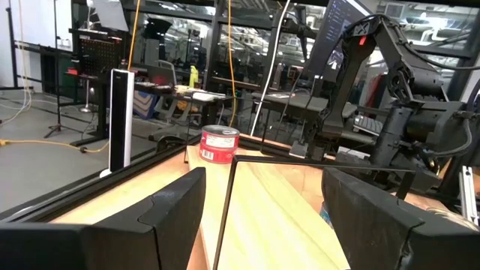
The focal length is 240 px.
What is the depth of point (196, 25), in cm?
355.7
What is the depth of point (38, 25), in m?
3.56
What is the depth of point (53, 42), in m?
3.58
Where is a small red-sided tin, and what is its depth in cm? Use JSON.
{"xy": [219, 142], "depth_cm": 51.9}
